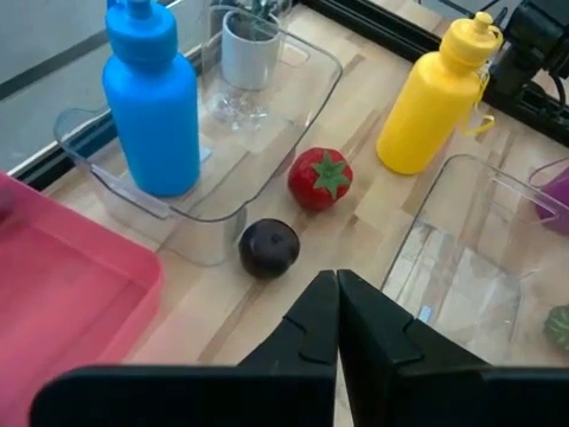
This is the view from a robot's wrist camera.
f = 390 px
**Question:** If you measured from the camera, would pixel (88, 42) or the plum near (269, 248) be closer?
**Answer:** plum near (269, 248)

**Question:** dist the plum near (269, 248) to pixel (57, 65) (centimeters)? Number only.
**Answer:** 175.8

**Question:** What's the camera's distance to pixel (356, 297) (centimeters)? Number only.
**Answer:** 8.5

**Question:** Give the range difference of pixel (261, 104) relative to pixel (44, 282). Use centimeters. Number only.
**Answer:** 16.1

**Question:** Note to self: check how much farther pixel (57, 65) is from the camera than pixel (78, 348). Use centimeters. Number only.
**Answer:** 134.6

